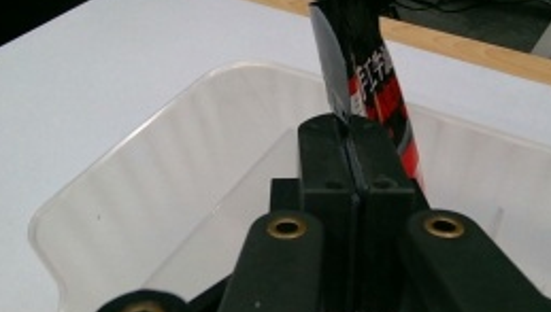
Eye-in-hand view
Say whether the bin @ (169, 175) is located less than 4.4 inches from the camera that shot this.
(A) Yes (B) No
(B)
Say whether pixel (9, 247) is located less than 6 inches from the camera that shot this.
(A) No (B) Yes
(A)
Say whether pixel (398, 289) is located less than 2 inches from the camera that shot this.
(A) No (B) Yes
(A)
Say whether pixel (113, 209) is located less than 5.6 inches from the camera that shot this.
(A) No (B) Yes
(A)
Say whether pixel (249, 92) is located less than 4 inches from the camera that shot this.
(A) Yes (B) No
(B)
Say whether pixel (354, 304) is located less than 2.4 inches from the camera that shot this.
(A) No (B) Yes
(A)
